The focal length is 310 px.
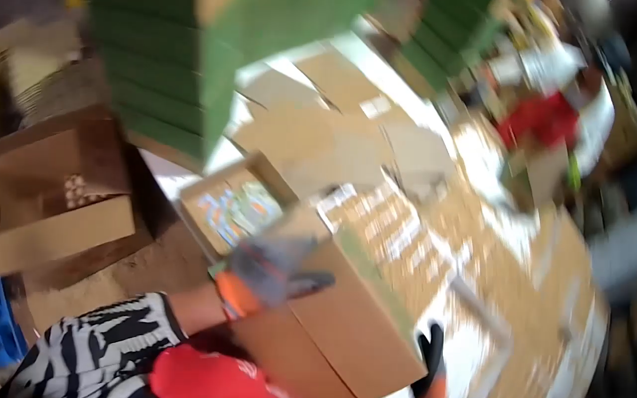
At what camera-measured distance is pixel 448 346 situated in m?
0.777

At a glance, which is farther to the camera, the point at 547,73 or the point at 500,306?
the point at 547,73

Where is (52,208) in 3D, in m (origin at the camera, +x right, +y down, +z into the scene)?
(-1.077, 0.091, 0.895)

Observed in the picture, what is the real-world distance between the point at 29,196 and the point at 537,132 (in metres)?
2.256

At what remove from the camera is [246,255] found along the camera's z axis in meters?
0.336

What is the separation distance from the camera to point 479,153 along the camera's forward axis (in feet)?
3.841

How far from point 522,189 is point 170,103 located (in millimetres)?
1353

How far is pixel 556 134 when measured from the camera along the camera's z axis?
1011mm

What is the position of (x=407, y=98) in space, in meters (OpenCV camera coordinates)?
(0.360, -0.386, 1.128)

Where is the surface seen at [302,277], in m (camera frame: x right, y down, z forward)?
(-0.017, 0.091, 0.343)

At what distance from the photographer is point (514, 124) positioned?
1.128 metres

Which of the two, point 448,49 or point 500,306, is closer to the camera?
point 500,306

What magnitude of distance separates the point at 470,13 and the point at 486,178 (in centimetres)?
64.1

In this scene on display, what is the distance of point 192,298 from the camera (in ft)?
1.068

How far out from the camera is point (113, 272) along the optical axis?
1.177 metres

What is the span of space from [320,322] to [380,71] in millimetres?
1067

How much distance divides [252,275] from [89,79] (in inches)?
34.73

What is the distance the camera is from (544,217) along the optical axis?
42.43 inches

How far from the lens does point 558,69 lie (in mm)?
951

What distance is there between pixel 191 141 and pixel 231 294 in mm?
420
